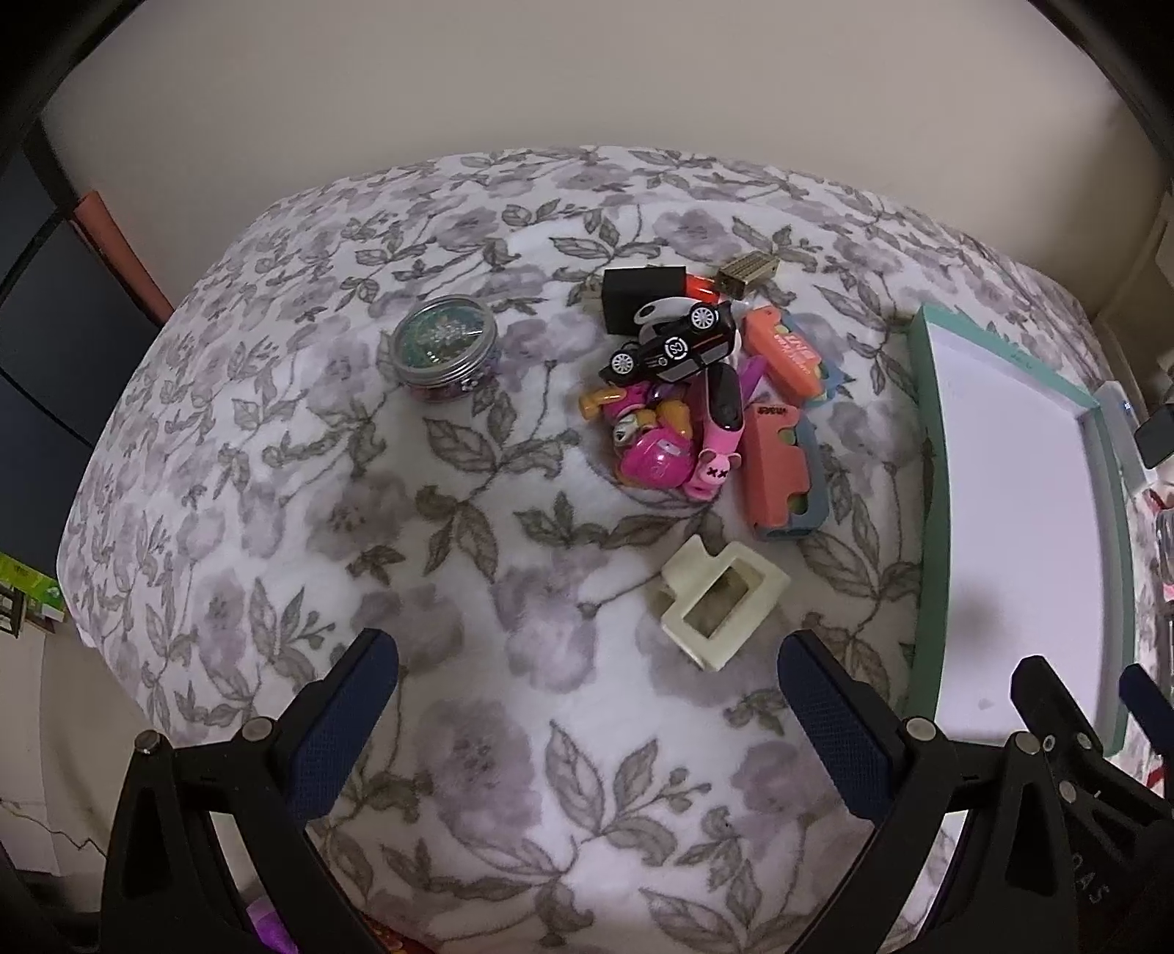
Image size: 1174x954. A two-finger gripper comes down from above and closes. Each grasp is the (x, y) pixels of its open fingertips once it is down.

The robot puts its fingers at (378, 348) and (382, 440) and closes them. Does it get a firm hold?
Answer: No

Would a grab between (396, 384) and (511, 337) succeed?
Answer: Yes

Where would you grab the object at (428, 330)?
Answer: [[391, 388], [511, 324]]

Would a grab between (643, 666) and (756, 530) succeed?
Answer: Yes

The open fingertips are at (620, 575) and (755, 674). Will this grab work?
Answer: Yes

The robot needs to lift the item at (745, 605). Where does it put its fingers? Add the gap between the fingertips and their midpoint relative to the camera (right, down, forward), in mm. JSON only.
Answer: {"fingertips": [[653, 550], [764, 647]], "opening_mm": 70, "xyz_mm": [56, 43, 199]}

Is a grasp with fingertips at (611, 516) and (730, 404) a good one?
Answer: No

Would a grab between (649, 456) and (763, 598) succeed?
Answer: No

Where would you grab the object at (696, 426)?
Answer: [[587, 445], [763, 469]]

